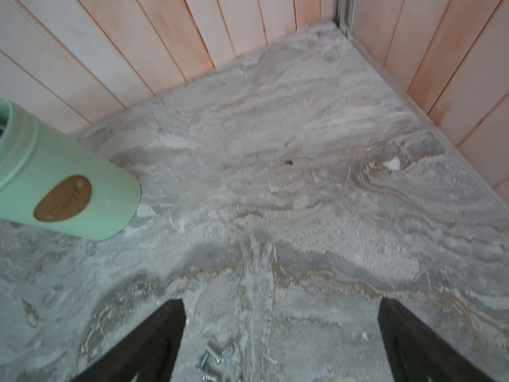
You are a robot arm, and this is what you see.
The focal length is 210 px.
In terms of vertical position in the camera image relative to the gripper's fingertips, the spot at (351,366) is further down.
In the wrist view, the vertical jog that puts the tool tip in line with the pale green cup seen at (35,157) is 2.2 cm up.
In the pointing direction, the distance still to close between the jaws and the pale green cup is 12.8 cm.
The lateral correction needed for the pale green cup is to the left.
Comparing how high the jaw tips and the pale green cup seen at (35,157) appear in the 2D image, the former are lower.
